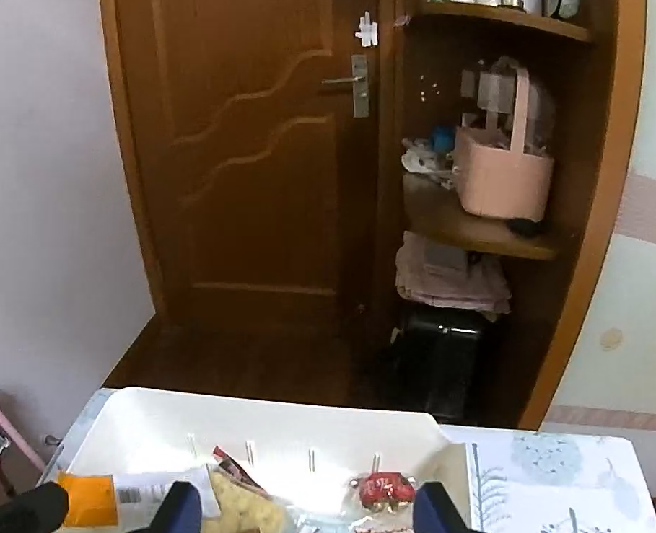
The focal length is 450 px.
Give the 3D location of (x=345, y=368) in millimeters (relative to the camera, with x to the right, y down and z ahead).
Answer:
(62, 357, 1513)

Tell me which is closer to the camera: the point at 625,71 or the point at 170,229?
the point at 625,71

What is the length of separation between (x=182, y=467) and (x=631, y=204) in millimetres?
786

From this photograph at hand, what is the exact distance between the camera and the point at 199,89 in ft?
4.240

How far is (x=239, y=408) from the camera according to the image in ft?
1.173

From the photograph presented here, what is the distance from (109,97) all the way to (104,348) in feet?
2.824

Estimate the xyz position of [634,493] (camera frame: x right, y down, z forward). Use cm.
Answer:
(33.8, 21.6, 34.2)

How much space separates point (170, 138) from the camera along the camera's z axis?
138.2 centimetres

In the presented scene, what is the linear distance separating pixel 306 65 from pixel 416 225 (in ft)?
2.245

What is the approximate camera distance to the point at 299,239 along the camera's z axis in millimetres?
1495

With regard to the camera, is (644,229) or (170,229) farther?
(170,229)

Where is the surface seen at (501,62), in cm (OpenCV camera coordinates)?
(35.6, -44.9, 81.0)

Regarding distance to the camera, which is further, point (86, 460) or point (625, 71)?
point (625, 71)

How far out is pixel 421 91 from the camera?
119.0 centimetres

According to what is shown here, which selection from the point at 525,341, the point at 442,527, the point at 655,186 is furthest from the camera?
the point at 525,341

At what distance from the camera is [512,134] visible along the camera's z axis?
0.773 metres

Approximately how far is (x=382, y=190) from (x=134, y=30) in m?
0.967

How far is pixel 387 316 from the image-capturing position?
1532mm

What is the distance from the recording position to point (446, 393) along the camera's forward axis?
3.800ft

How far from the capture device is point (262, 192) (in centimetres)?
143.6

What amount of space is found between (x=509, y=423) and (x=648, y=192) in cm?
61.5

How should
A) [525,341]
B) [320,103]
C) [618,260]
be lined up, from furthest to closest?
[320,103], [525,341], [618,260]

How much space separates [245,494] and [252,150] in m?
1.206
